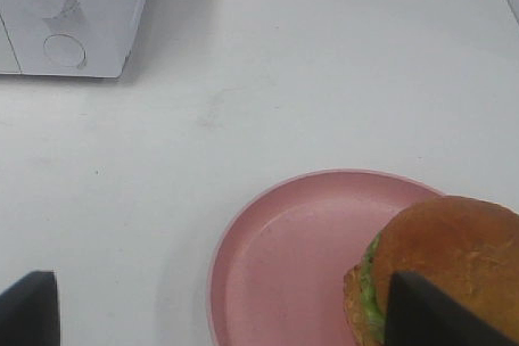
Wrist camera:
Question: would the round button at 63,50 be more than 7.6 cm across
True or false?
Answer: False

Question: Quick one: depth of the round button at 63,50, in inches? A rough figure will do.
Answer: About 20 in

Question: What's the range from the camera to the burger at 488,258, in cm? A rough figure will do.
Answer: About 28 cm

